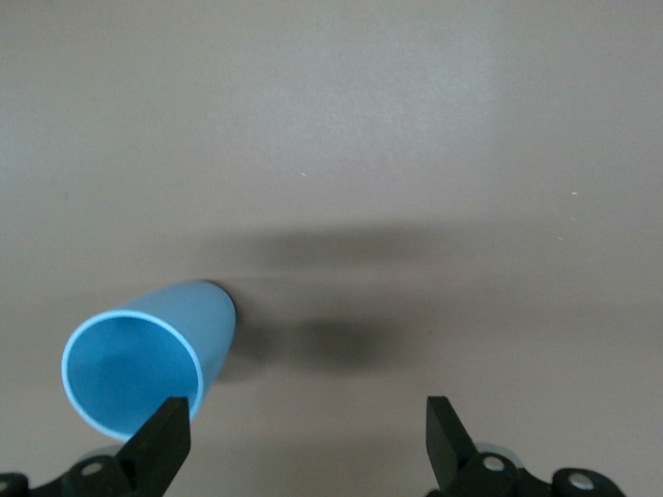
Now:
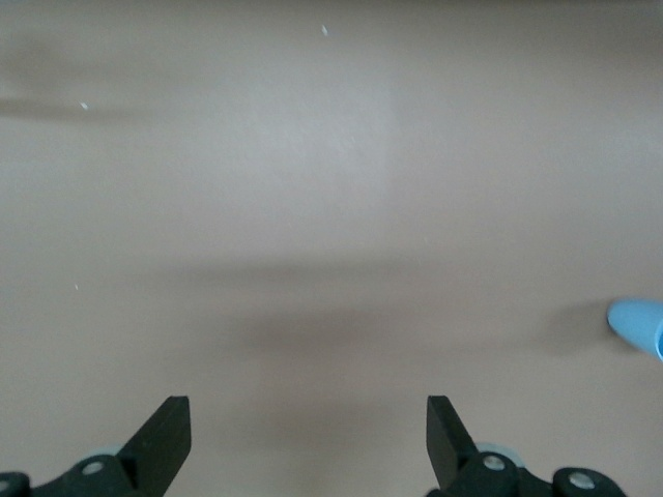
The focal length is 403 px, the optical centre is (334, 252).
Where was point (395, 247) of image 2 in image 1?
[522, 233]
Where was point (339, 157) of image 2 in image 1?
[403, 41]
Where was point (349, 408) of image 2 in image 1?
out of view
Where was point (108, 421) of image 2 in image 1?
out of view
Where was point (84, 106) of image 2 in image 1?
out of view
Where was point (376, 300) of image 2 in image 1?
[480, 338]
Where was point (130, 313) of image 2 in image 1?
[29, 360]
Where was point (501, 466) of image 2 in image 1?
on the gripper
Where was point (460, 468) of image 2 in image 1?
on the gripper
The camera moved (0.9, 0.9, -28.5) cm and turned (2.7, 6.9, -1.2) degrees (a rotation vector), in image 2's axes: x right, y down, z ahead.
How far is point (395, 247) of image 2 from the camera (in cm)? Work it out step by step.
Same point in image 1: (522, 233)
Lens distortion: small
Corrected for the turn = (522, 233) rotated by (-2.7, -6.9, 1.2) degrees = (466, 256)
Parallax in x = 466 − 395 = 71 px
Pixels from centre = 466 − 334 = 132 px
Depth = (focal length × move right − pixels from centre × move ahead) / parallax = (403 × 0.9 − 132 × (-28.5)) / 71 = (362.7 − (-3762)) / 71 = 4124.7 / 71 = 58.1 cm
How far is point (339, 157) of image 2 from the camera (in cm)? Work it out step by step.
Same point in image 1: (403, 41)
Lens distortion: small
Corrected for the turn = (403, 41) rotated by (-2.7, -6.9, 1.2) degrees = (357, 68)
Parallax in y = 68 − 157 = -89 px
Pixels from centre = 68 − 252 = -184 px
Depth = (focal length × move down − pixels from centre × move ahead) / parallax = (403 × 0.9 − (-184) × (-28.5)) / (-89) = (362.7 − 5244) / (-89) = -4881.3 / (-89) = 54.8 cm
